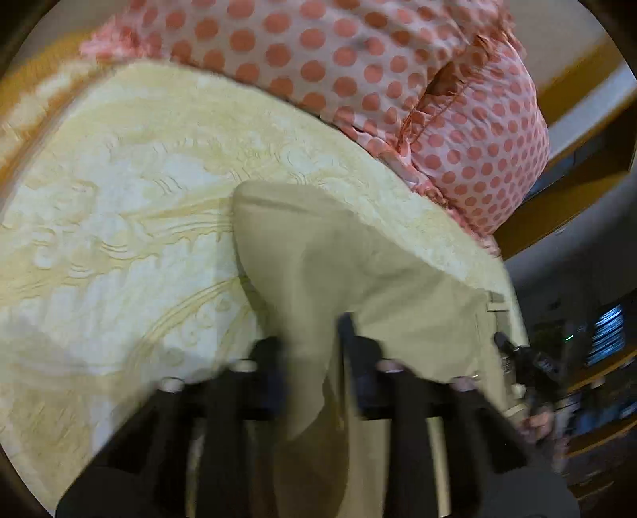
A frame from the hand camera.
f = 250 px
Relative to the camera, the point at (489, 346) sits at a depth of twenty-four centimetres.
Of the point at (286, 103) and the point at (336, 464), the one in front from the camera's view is the point at (336, 464).
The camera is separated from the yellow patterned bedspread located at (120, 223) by nine centimetres.
